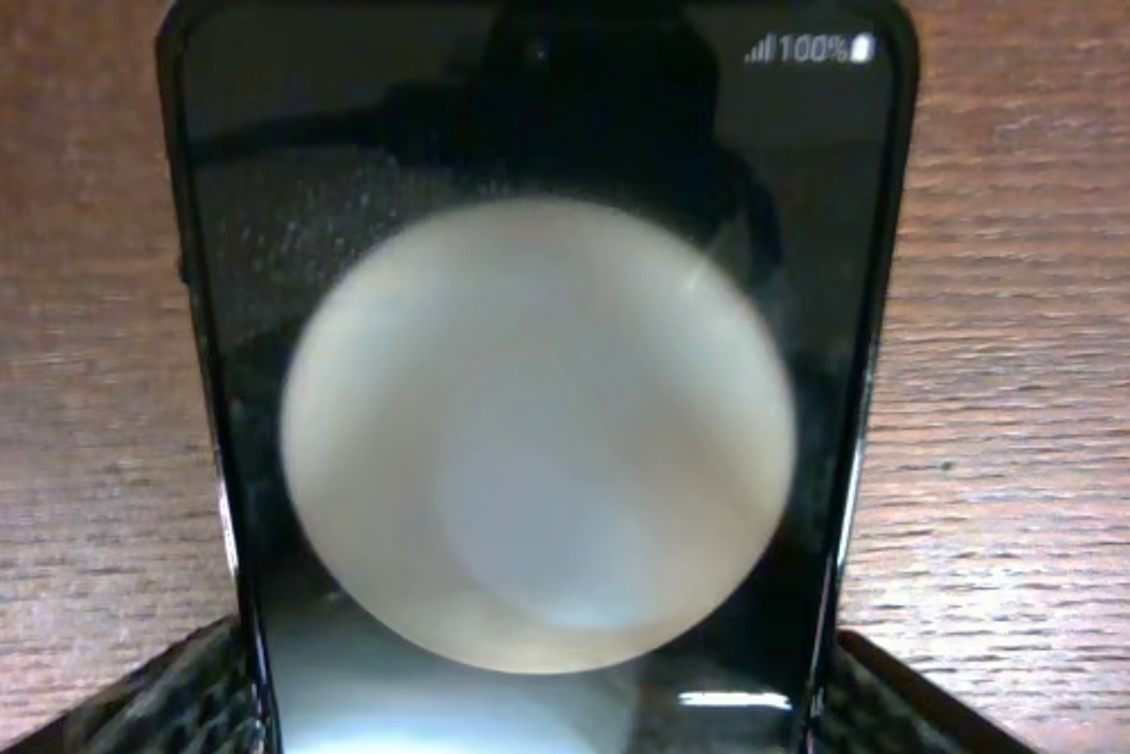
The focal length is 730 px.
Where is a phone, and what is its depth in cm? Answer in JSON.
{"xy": [372, 115], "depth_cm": 7.1}
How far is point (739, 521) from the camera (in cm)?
8.4
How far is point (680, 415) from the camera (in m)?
0.08
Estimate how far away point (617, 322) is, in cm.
7.6
